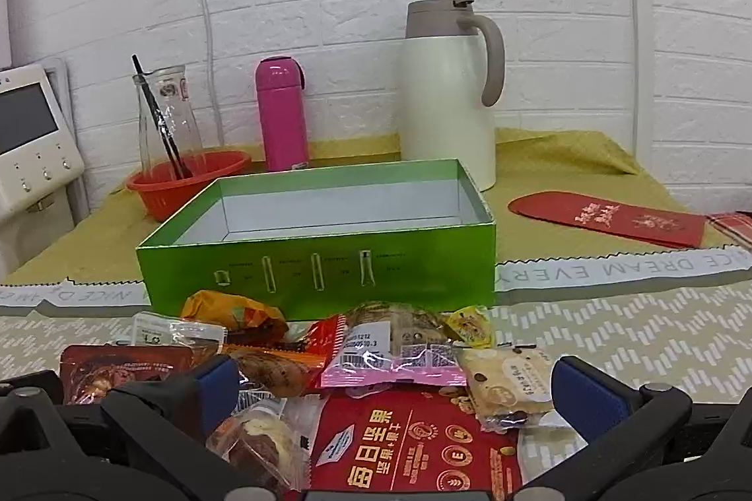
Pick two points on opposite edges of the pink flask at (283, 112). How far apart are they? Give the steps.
Actual size: about 6.2 cm
Edge pixels: (259, 114), (303, 112)
Size in pixels = sqrt((303 - 259)^2 + (114 - 112)^2) = 44 px
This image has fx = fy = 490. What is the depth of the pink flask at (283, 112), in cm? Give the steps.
Depth = focal length * actual size / size in pixels = 490 * 6.2 / 44 = 69.0 cm
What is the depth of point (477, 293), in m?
0.367
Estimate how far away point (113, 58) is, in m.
0.700
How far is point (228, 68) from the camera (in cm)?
71.3
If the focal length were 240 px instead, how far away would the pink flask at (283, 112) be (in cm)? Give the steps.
Depth = focal length * actual size / size in pixels = 240 * 6.2 / 44 = 33.8 cm
